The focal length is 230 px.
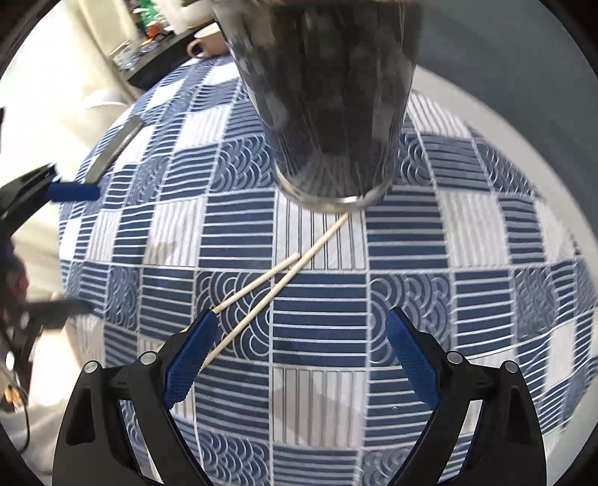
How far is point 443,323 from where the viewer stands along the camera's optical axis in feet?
0.49

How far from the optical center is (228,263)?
0.630 feet

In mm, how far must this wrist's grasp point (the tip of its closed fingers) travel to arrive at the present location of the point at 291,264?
59

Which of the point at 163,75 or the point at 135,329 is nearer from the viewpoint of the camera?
the point at 135,329

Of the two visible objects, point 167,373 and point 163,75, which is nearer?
point 167,373

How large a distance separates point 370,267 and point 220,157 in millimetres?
191

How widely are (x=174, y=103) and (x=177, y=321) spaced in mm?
350

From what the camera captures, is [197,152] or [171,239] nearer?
[171,239]

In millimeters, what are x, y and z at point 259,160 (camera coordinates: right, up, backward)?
(-39, 88, -219)

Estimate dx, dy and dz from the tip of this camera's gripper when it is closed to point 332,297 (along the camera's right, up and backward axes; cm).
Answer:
(2.5, 0.0, -4.1)

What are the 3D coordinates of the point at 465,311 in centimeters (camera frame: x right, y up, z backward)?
(13.6, -5.2, -14.7)

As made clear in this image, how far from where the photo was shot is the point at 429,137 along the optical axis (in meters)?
0.20

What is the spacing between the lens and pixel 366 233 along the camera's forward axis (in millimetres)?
180

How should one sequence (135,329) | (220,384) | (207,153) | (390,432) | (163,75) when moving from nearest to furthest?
(390,432), (220,384), (135,329), (207,153), (163,75)

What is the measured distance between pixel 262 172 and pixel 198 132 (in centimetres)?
12.9

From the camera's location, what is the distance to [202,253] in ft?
0.65

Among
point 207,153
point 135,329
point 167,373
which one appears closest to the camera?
point 167,373

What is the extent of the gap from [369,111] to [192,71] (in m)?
0.45

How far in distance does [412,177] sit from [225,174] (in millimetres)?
184

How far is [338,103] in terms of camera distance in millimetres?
94

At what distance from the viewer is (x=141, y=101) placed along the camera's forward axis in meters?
0.34

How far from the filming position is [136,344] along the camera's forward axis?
0.601 ft

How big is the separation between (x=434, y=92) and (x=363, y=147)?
0.764 ft

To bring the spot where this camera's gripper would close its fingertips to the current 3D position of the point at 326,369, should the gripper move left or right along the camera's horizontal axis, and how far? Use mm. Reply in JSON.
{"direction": "right", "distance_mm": 20}

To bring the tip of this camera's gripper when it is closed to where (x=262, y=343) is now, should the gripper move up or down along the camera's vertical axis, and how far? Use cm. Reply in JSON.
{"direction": "down", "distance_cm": 3.7}

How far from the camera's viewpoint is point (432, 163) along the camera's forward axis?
18.9cm

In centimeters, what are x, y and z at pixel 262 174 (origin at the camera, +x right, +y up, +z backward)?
(-3.5, 7.1, -21.3)
